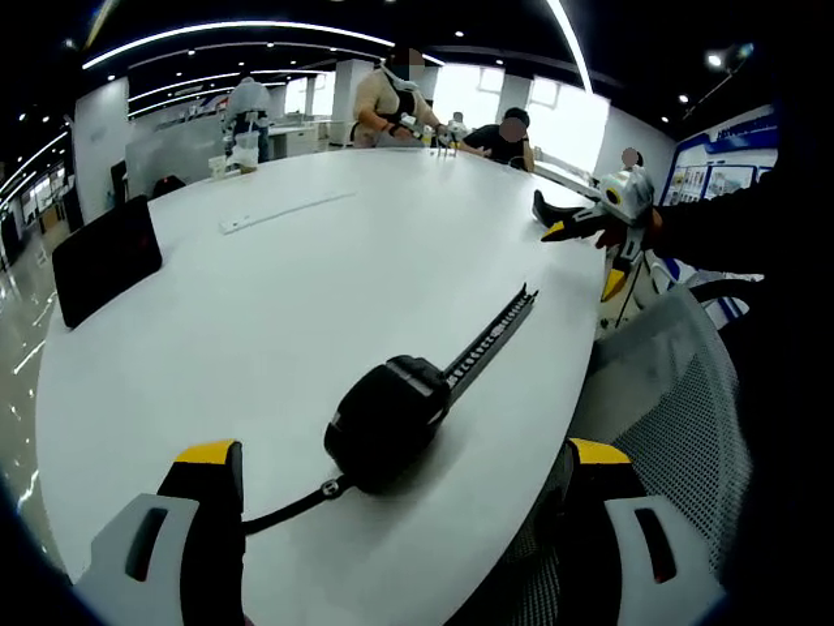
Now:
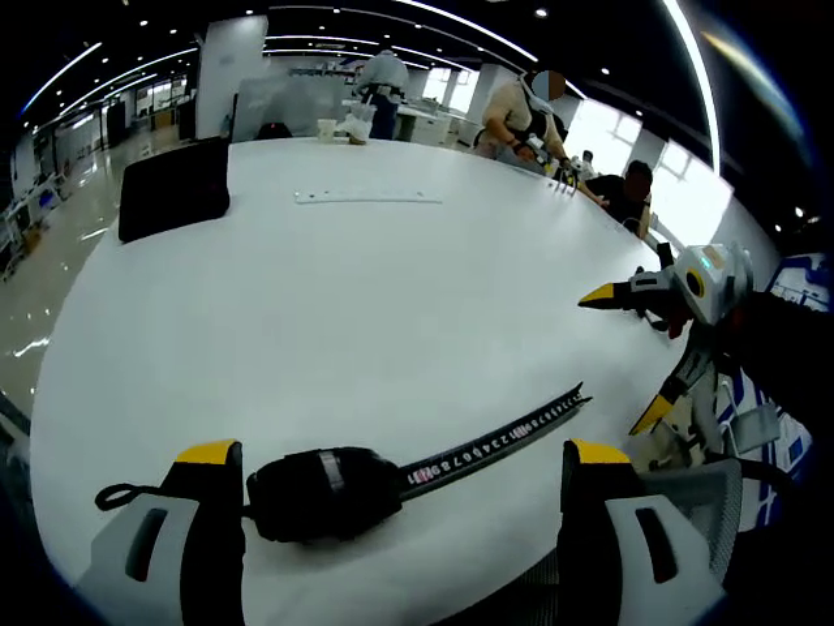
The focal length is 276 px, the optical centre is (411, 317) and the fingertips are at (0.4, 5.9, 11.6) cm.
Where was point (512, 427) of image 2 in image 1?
[490, 329]
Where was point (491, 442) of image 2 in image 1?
[481, 344]
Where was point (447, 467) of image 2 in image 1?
[460, 373]
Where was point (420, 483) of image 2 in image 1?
[448, 392]
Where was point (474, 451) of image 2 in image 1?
[473, 355]
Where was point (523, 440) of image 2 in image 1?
[502, 335]
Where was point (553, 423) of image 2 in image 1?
[518, 317]
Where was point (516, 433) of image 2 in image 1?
[495, 332]
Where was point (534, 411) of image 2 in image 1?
[499, 314]
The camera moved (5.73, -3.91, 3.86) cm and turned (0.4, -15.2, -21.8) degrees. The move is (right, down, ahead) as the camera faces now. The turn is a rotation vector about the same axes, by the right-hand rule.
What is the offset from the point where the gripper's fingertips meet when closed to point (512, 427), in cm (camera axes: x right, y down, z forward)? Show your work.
In image 1: (490, 329)
Lens distortion: too large to triangulate
Estimated depth ≈ 22.7 cm
Right of the camera ≈ 9.3 cm
Down from the camera ≈ 10.1 cm
From the fingertips = (right, down, depth) - fingertips = (9.3, 10.1, 22.7) - (0.4, 5.9, 11.6) = (8.9, 4.2, 11.1) cm
Between the fingers? no
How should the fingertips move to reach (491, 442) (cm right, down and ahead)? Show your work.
In image 1: (481, 344)
Lens distortion: too large to triangulate
Estimated depth ≈ 21.3 cm
Right of the camera ≈ 7.0 cm
Down from the camera ≈ 10.8 cm
From the fingertips = (right, down, depth) - fingertips = (7.0, 10.8, 21.3) - (0.4, 5.9, 11.6) = (6.6, 4.9, 9.7) cm
Between the fingers? no
